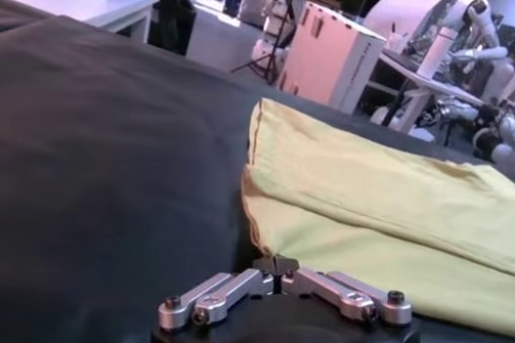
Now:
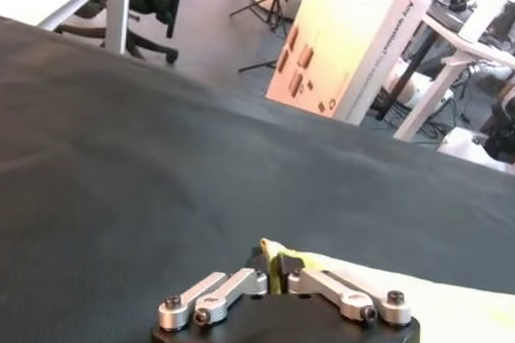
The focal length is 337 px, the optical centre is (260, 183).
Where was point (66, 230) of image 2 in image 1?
[117, 98]
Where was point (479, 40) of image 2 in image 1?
[434, 77]
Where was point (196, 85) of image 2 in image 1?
[193, 62]
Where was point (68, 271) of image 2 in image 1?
[119, 110]
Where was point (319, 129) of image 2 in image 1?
[277, 94]
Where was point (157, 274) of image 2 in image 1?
[165, 121]
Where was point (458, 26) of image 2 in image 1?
[416, 67]
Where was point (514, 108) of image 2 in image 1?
[483, 143]
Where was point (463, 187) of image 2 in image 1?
[381, 137]
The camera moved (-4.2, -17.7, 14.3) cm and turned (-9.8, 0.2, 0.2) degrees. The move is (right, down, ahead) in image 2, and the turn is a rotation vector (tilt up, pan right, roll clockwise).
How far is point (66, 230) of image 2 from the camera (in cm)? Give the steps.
Match in image 1: (117, 98)
Lens distortion: small
Without the rotation = (117, 98) rotated by (9.8, -0.2, -0.2) degrees = (106, 34)
Shift in y = 34 - 230 = -196 px
Pixels from centre = 34 - 183 = -149 px
Depth = (focal length · move down - pixels from centre · move ahead) / shift = (337 · (-17.7) - (-149) · 14.3) / (-196) = (-5964.9 - (-2130.7)) / (-196) = -3834.2 / (-196) = 19.6 cm
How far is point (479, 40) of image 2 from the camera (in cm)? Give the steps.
Match in image 1: (434, 77)
Lens distortion: small
Without the rotation = (434, 77) rotated by (9.8, -0.2, -0.2) degrees = (445, 9)
Shift in x = 445 - 479 = -34 px
Pixels from centre = 445 - 260 = 185 px
Depth = (focal length · move right - pixels from centre · move ahead) / shift = (337 · (-4.2) - 185 · 14.3) / (-34) = (-1415.4 - 2645.5) / (-34) = -4060.9 / (-34) = 119.4 cm
